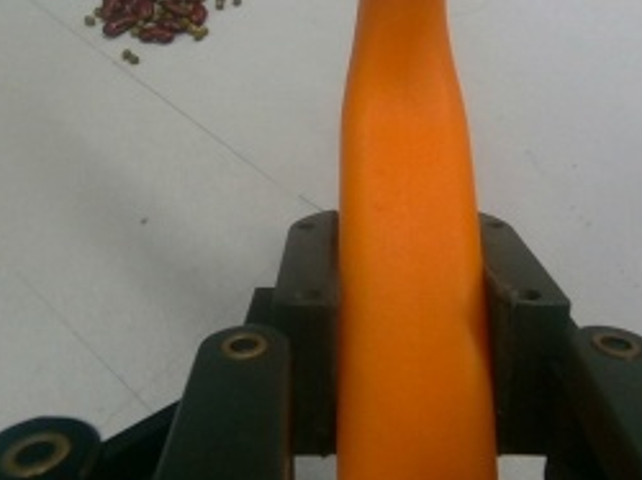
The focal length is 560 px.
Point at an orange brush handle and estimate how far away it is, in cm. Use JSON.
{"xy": [417, 411], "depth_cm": 7.6}
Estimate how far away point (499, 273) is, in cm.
8.4
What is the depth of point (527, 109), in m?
0.260
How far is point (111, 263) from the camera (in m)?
0.204
